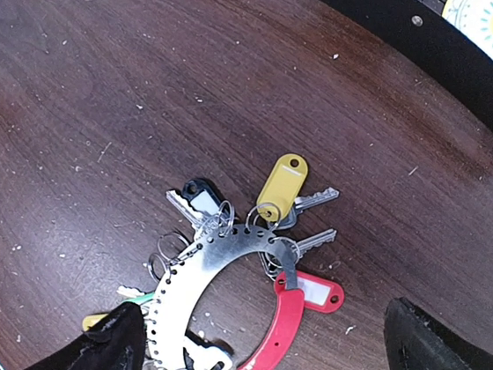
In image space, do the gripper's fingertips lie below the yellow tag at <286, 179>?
Yes.
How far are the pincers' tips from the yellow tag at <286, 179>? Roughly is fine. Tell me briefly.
The fingertips are 116 mm from the yellow tag at <286, 179>.
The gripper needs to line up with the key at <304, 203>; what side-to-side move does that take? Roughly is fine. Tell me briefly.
Should be 28 mm right.
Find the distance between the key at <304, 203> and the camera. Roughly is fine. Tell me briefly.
I'd estimate 197 mm.
